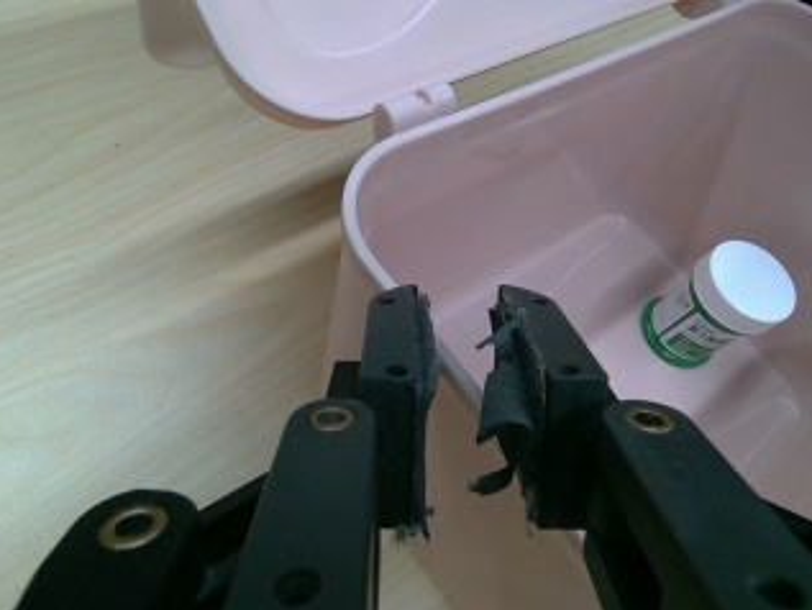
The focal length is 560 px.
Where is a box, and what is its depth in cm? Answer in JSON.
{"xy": [741, 131], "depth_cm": 24.5}
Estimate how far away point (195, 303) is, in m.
0.23
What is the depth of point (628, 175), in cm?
27.2
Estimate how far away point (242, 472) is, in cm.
20.8
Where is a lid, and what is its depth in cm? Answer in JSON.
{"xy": [318, 57], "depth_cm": 18.0}
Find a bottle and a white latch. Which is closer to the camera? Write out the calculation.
Bottle: at (733, 301), depth ≈ 22.5 cm
White latch: at (418, 108), depth ≈ 11.8 cm
Depths: 11.8 < 22.5
Closer: white latch
